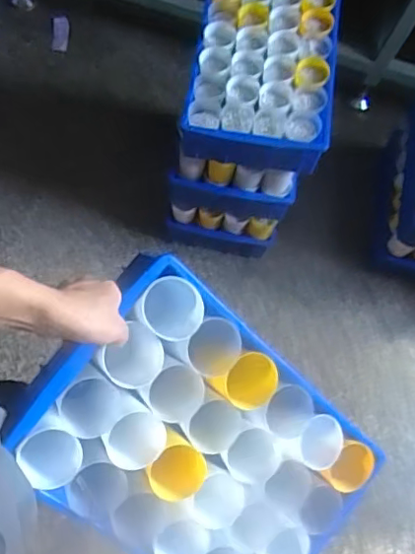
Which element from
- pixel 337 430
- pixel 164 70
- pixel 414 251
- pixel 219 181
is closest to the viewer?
pixel 337 430

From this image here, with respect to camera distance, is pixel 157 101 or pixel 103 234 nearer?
pixel 103 234

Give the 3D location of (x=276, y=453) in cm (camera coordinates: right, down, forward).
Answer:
(7.8, 20.4, 63.8)

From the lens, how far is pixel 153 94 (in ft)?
5.244

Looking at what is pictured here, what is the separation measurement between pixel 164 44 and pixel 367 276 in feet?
2.810

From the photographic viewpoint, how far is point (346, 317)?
1426 mm

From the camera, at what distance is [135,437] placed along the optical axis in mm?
569

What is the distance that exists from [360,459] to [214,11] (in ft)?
2.947

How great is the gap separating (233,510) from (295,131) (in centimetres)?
68.3

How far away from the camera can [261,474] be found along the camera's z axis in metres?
0.637

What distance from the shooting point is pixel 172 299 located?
627 mm

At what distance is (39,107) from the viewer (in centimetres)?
156.2

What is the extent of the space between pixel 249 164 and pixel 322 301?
48.9cm

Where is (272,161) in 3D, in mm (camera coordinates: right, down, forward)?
(120, -217, 1069)

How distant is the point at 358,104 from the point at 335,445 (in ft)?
3.917

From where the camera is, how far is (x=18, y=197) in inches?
55.59

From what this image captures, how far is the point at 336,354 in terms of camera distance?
4.598 ft

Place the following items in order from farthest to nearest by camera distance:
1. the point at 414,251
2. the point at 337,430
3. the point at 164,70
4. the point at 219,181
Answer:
the point at 164,70 → the point at 414,251 → the point at 219,181 → the point at 337,430

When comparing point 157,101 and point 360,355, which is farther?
point 157,101

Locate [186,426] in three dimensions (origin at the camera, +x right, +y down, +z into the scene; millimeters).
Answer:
(-23, 162, 593)

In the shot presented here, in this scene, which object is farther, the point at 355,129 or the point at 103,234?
the point at 355,129

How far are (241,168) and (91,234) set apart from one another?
487 mm

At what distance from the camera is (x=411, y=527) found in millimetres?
1240
